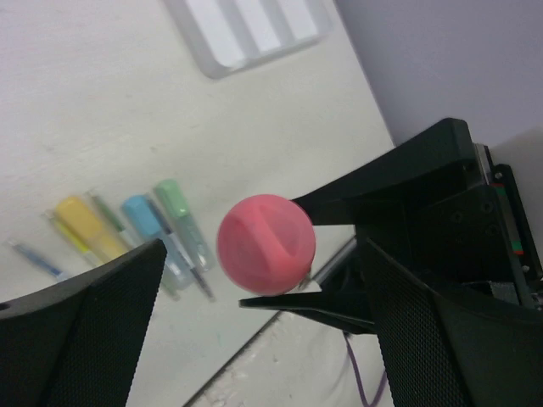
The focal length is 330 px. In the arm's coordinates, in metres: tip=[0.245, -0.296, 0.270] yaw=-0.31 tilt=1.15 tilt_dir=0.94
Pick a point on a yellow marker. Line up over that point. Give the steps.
Yellow marker: pixel (72, 211)
Spot straight below the gripper: (258, 260)
Gap right in the picture ≈ -0.059 m
Gap up in the picture ≈ 0.054 m
Picture right, in the arm's axes = (cos(yaw), sin(yaw)) = (cos(-0.31), sin(-0.31)) = (0.952, -0.305)
Picture up, in the arm's axes = (-sin(yaw), cos(yaw)) = (0.305, 0.952)
Move = gap right × picture right + gap up × picture up = -0.059 × (0.952, -0.305) + 0.054 × (0.305, 0.952) = (-0.040, 0.069) m
New position = tip + move = (0.245, -0.296) + (-0.040, 0.069) = (0.205, -0.227) m
Distance to move = √((-0.040)² + 0.069²) = 0.080 m
Lined up to begin with (within 0.02 m)? 0.080 ≥ 0.02, so no
